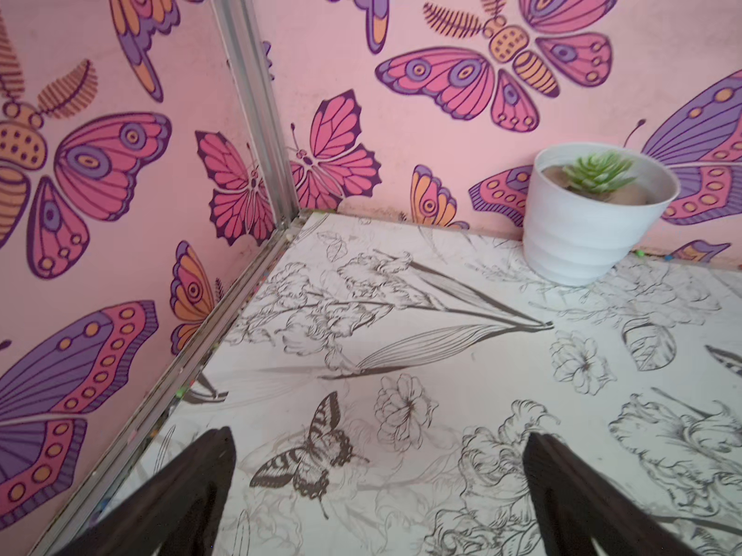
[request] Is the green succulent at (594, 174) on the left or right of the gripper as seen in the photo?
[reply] Right
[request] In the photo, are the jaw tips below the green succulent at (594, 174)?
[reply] Yes
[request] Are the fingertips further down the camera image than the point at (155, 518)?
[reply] No
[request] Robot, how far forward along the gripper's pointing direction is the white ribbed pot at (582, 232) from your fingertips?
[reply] About 229 mm
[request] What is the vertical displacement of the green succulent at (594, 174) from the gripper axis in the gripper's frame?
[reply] 28 mm up
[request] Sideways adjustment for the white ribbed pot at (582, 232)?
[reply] 199 mm right
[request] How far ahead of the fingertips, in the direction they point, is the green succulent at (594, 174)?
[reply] About 259 mm
